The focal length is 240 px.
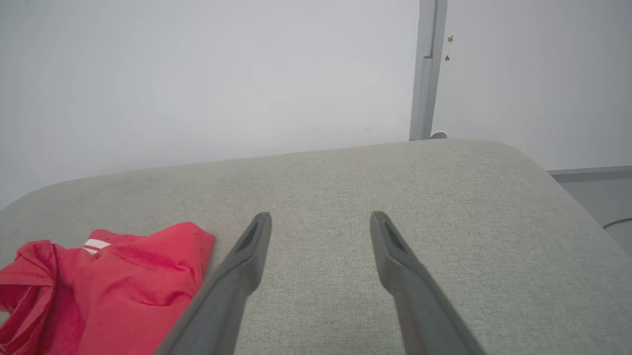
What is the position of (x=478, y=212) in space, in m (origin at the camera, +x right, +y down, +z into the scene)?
(0.196, 0.041, 0.287)

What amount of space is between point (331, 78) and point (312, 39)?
0.09 metres

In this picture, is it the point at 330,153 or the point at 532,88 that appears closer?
the point at 330,153

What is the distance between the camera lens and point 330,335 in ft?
0.68

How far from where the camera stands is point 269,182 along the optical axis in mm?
388

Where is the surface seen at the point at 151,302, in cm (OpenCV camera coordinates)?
(-14.6, 11.1, 21.1)

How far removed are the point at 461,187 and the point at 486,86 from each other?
46.4 centimetres

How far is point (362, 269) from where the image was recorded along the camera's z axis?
0.25m

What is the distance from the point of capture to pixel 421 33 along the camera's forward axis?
534 mm

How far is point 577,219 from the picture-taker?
262 mm

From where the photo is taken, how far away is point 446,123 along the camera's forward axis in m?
0.68

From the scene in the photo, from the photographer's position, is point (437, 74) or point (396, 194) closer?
point (396, 194)

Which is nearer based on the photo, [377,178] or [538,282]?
[538,282]

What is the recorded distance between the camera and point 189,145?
67.0 cm

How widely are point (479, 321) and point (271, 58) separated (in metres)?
0.57

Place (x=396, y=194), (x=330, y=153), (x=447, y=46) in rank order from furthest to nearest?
(x=447, y=46) > (x=330, y=153) > (x=396, y=194)

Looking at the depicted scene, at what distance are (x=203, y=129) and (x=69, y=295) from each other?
0.49m

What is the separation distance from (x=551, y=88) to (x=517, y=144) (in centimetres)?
16.8

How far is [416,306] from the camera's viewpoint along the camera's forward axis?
0.218 ft

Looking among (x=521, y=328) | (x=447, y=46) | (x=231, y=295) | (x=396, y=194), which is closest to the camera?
(x=231, y=295)

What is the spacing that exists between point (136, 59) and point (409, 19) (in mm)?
615

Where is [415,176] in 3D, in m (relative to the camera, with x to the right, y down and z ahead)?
(0.147, -0.001, 0.355)

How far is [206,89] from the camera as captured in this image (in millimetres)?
585
